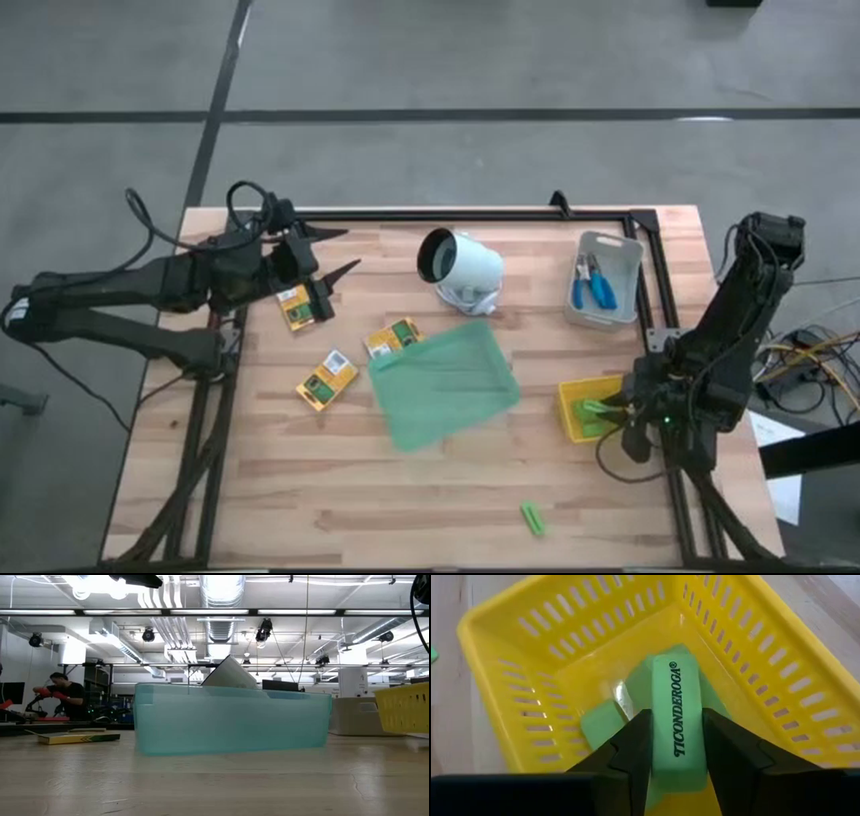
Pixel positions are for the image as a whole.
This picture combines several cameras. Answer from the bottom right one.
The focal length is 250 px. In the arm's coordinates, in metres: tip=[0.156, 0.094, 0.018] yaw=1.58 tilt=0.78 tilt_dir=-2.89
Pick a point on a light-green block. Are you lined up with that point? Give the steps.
Light-green block: pixel (676, 731)
Going straight down, the gripper lands at: (680, 721)
Offset right in the picture: about 0.000 m
Offset up in the picture: about -0.006 m
Picture right, in the arm's axes = (cos(yaw), sin(yaw)) = (cos(1.58), sin(1.58)) = (-0.009, 1.000)
Picture up, in the arm's axes = (-sin(yaw), cos(yaw)) = (-1.000, -0.009)
Move = offset right * picture right + offset up * picture up = 0.000 * (-0.009, 1.000) + (-0.006) * (-1.000, -0.009) = (0.006, 0.000) m
Target = tip + move = (0.156, 0.094) + (0.006, 0.000) = (0.162, 0.094) m
Length of the move = sqrt(0.006^2 + 0.000^2) = 0.006 m
Lined up (within 0.02 m)? 0.006 < 0.02, so yes
